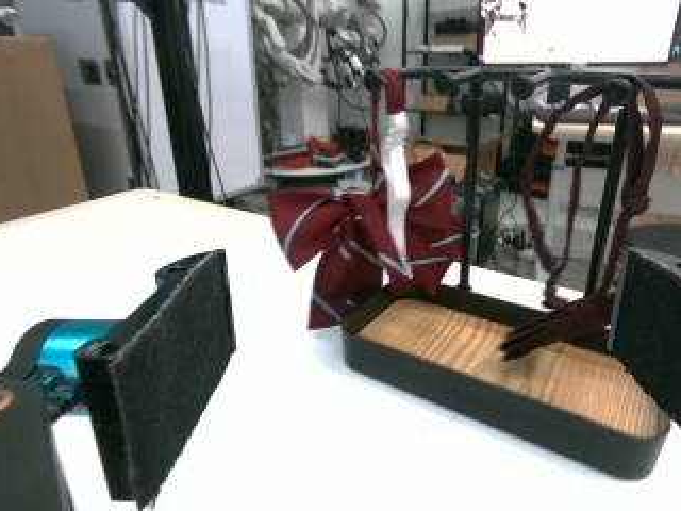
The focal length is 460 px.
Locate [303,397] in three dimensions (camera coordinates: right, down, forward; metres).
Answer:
(-0.023, 0.090, 0.295)

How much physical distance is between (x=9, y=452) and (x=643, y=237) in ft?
4.23

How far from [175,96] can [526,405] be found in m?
1.39

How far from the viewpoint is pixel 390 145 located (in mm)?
303

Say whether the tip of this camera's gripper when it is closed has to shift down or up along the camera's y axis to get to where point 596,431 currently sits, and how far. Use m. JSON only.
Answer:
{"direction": "down", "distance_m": 0.082}

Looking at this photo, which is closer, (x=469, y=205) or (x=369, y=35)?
(x=469, y=205)

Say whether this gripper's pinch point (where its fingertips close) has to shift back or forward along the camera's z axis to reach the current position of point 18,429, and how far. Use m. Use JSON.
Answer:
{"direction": "back", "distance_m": 0.057}

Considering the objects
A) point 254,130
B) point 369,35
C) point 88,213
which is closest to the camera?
point 88,213

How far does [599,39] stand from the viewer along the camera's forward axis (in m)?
1.41

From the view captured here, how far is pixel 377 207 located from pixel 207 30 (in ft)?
7.14

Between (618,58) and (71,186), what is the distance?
202.7 centimetres

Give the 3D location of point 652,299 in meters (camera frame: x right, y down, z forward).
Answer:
(0.057, 0.008, 0.081)

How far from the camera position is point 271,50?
102.72 inches

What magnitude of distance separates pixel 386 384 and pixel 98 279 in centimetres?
31.0

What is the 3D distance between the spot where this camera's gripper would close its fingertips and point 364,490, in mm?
163

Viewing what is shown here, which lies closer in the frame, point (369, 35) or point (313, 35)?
point (313, 35)

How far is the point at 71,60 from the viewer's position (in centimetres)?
208.5

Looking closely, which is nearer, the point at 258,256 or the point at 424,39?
the point at 258,256

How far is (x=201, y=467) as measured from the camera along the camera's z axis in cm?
25.0

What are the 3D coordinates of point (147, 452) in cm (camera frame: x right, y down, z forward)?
(-2.8, 2.9, 7.0)

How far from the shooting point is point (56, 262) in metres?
0.50

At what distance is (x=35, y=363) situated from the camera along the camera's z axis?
7.2 centimetres

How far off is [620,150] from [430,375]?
0.568ft

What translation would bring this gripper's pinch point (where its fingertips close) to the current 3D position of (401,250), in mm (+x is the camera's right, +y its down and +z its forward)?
(27, -10, 215)

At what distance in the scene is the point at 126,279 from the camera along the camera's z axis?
0.46 m

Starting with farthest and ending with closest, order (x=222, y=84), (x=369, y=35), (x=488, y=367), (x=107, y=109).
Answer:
(x=369, y=35) > (x=222, y=84) > (x=107, y=109) > (x=488, y=367)

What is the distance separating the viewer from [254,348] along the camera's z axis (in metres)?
0.35
